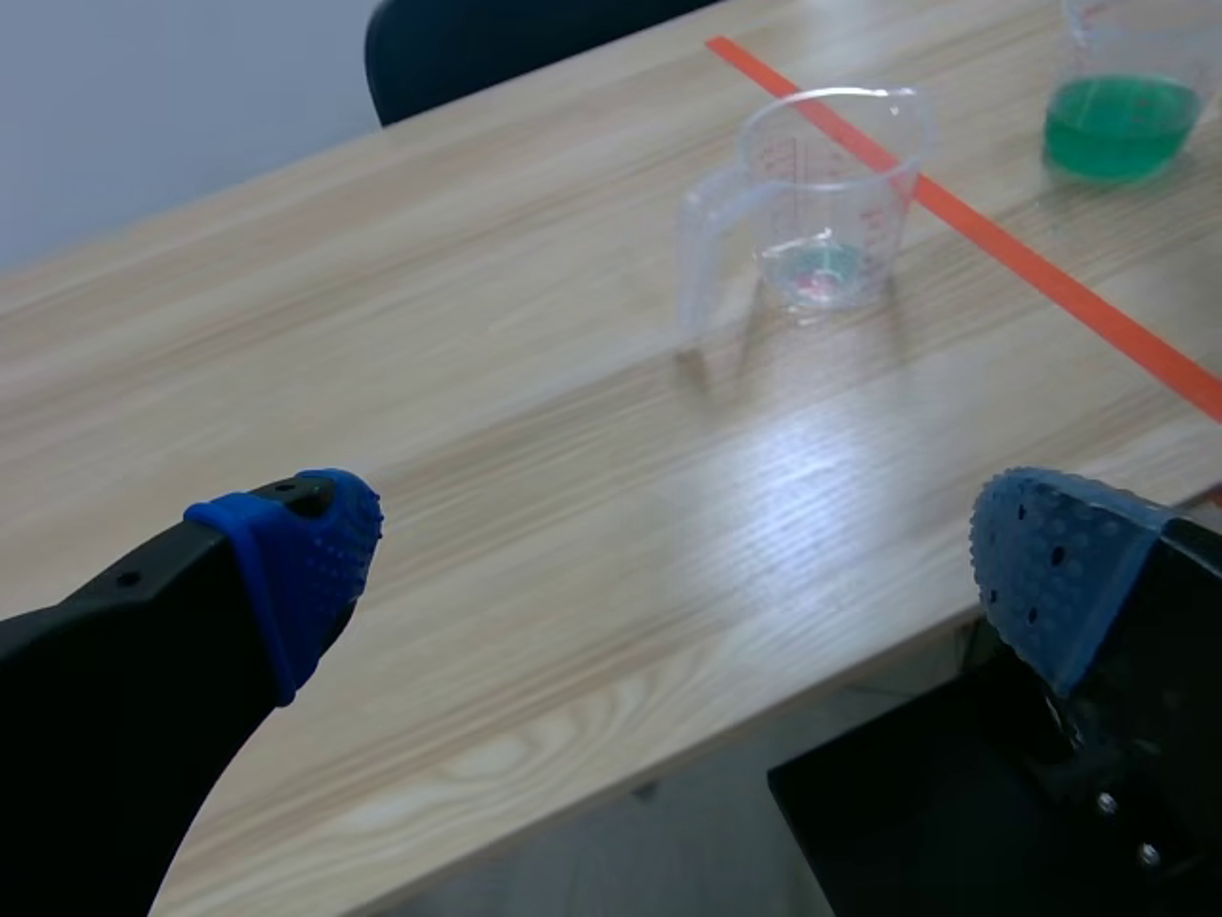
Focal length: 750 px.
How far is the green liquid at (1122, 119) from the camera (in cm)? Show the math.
Real size ≈ 5.7 cm
Opposite edges: (1122, 77), (1122, 180)
Size in pixels = 180 − 77 = 103 px
Distance = focal length × real size ÷ size in pixels = 750 × 5.7 ÷ 103 = 41.5 cm
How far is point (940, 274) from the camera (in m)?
0.414
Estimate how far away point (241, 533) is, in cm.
8.4
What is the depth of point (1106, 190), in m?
0.431
